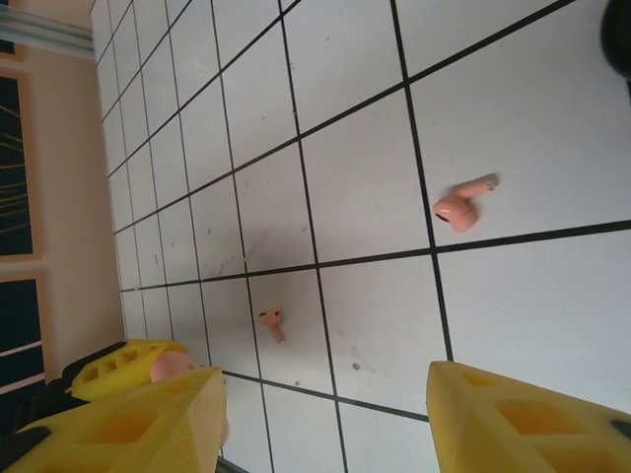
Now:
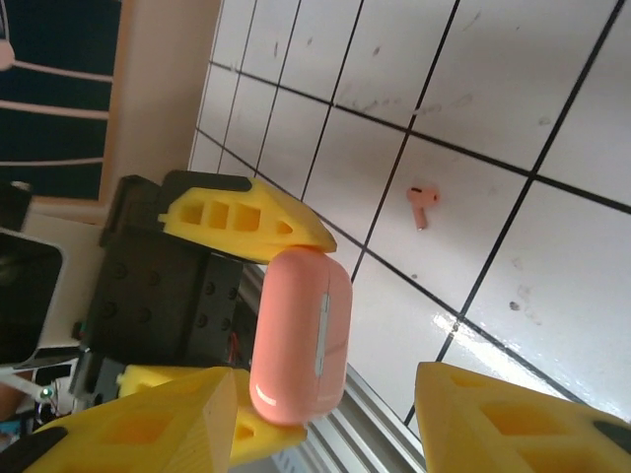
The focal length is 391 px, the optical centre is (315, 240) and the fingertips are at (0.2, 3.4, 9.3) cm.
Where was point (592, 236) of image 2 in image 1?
[364, 287]
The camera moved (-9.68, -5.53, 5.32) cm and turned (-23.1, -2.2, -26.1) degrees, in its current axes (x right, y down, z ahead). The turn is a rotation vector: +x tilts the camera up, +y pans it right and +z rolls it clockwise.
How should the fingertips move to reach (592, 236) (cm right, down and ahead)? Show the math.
In image 1: (364, 287)
Lens distortion: small
Without the rotation = (364, 287) rotated by (23.1, 2.2, 26.1) degrees = (390, 153)
Shift in x = 390 - 592 = -202 px
Pixels from centre = 390 - 315 = 75 px
Depth = (focal length * move right - pixels from centre * move ahead) / shift = (391 * (-9.68) - 75 * 5.32) / (-202) = (-3784.88 - 399) / (-202) = -4183.88 / (-202) = 20.7 cm
Right of the camera ~ 14.9 cm
Down from the camera ~ -0.2 cm
From the fingertips = (right, down, depth) - fingertips = (14.9, -0.2, 20.7) - (0.2, 3.4, 9.3) = (14.7, -3.6, 11.4) cm
Would closing now pinch that exact spot? no
